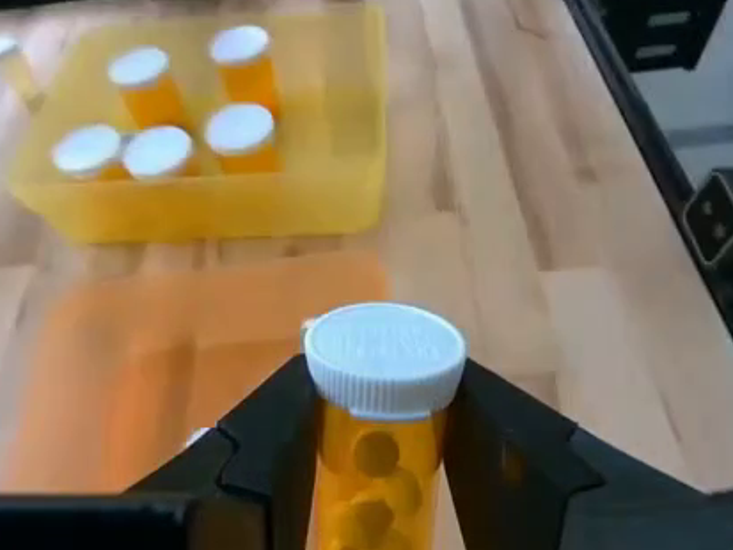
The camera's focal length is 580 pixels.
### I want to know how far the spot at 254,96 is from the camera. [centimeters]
45.6 cm

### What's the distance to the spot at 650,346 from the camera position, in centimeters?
35.1 cm

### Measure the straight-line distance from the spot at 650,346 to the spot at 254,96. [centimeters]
33.5 cm

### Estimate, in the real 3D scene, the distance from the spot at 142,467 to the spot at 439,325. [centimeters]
28.4 cm

